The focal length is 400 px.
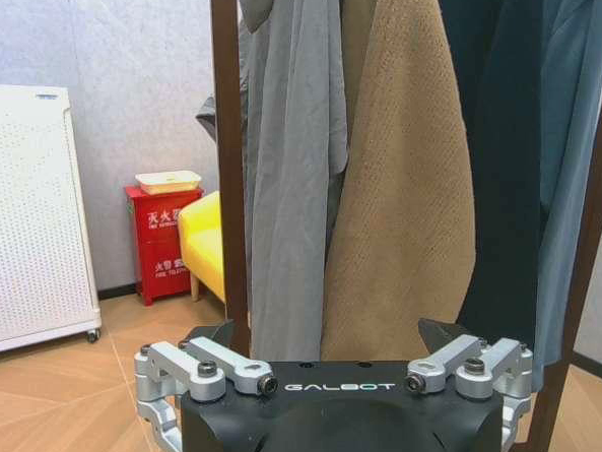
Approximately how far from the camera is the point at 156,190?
168.4 cm

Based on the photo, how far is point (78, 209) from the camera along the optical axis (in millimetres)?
1412

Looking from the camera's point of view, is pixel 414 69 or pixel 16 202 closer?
pixel 414 69

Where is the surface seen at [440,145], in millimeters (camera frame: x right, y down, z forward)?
(131, -76, 377)

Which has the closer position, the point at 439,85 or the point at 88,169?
the point at 439,85

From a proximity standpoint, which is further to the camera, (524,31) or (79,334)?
(79,334)

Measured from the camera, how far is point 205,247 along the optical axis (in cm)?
160.4

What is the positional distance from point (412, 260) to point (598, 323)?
157.9 cm

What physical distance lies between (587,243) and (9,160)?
1594 millimetres

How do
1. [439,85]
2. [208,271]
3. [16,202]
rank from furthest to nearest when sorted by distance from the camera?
1. [208,271]
2. [16,202]
3. [439,85]

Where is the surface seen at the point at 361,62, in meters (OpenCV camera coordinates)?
(0.059, -0.158, 0.387)

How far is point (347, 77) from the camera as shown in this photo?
0.394 metres

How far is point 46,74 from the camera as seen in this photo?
1481 mm

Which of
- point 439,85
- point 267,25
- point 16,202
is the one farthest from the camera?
point 16,202

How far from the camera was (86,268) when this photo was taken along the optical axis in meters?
1.468

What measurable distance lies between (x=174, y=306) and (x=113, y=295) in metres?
0.286

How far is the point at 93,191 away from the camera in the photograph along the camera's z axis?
5.531ft

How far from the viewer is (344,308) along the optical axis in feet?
1.343

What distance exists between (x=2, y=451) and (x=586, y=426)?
1.746 metres

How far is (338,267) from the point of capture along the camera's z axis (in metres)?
0.408

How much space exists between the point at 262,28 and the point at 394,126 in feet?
0.761

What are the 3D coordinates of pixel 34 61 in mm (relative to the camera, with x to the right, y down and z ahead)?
(-956, -589, 1444)

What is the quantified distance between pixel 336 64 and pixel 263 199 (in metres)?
0.187
